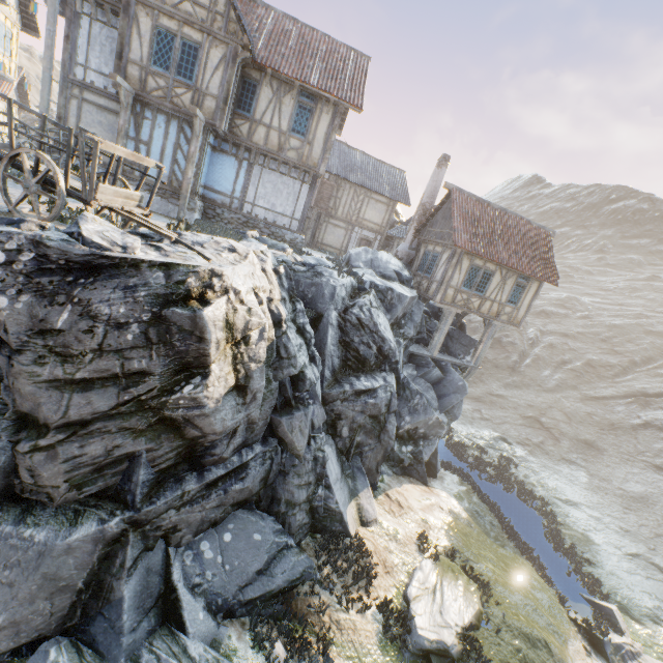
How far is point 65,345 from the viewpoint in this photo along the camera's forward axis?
15.3ft

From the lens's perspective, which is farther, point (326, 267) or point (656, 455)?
point (656, 455)

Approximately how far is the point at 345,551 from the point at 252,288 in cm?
847

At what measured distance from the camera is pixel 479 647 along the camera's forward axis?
30.6ft

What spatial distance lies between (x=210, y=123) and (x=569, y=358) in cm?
4234

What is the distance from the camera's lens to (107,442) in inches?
215

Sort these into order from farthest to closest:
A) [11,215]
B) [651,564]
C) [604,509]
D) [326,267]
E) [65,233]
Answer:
[604,509], [651,564], [326,267], [11,215], [65,233]

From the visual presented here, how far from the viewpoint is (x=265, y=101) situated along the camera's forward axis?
47.3 ft

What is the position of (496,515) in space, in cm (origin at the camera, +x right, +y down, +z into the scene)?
(887, 987, 1780)

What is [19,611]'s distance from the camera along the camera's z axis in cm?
514

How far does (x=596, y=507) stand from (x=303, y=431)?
23.3 meters

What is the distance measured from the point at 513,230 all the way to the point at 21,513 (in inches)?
880

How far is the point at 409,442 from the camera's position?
17.0 metres

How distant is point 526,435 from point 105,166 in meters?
33.5

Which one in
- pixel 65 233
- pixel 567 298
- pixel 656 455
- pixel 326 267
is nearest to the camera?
pixel 65 233

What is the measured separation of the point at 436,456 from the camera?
18656 millimetres

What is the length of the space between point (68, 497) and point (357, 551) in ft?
26.9

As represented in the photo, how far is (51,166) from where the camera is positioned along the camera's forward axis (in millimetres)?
5324

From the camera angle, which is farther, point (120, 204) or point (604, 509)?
point (604, 509)

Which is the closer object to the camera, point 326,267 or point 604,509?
point 326,267

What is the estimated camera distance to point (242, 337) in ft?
22.3

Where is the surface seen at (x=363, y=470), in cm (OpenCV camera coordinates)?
(120, 528, 1255)

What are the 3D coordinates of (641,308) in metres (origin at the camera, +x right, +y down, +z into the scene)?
(48.32, -3.63, 51.62)
